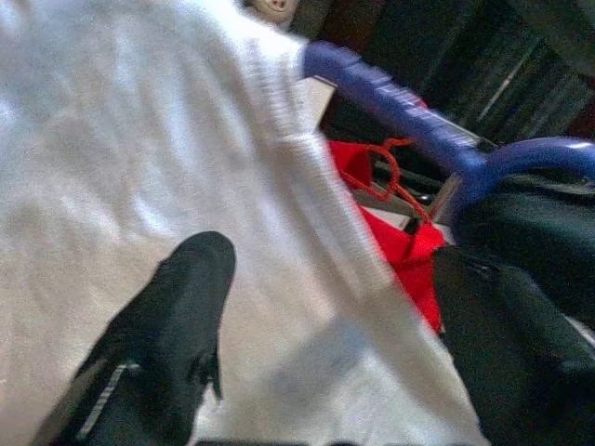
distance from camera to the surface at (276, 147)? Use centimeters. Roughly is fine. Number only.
12

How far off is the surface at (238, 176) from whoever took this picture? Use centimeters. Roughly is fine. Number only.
13

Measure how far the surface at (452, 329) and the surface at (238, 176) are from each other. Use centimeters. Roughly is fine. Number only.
8

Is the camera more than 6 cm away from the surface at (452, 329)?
Yep

